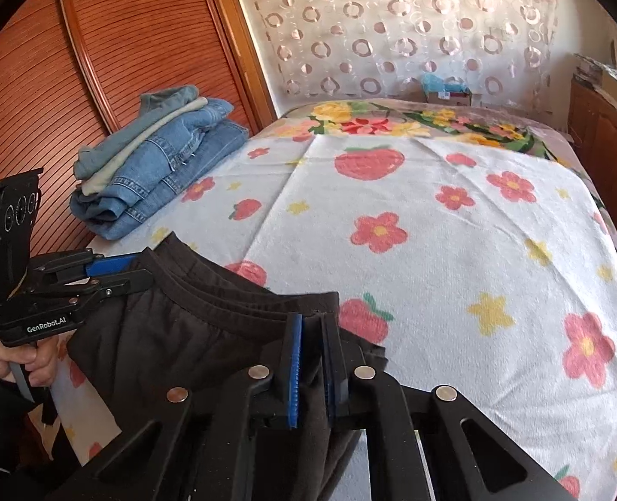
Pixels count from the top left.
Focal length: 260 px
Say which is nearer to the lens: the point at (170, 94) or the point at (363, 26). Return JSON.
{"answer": "point at (170, 94)"}
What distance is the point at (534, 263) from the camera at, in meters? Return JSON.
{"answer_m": 0.145}
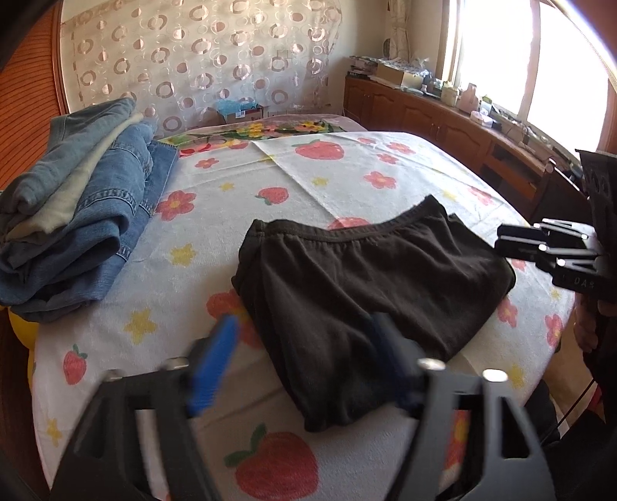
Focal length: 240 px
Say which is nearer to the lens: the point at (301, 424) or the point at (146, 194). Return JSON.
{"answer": "point at (301, 424)"}
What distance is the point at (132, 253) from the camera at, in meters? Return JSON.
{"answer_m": 0.189}
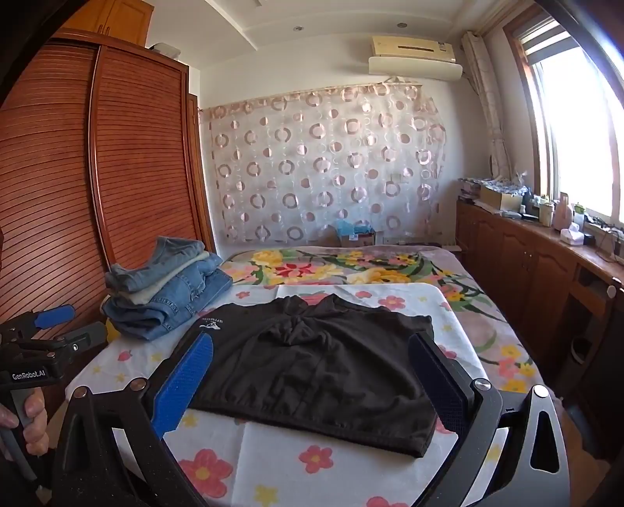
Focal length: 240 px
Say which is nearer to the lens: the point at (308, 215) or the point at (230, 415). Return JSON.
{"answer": "point at (230, 415)"}
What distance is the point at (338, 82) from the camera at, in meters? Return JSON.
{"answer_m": 1.672}
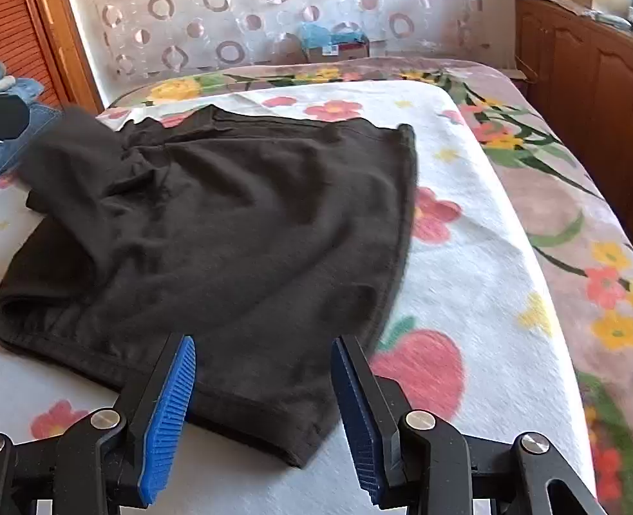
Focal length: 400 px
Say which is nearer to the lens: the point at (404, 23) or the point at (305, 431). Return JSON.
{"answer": "point at (305, 431)"}
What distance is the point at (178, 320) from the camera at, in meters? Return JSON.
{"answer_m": 0.199}
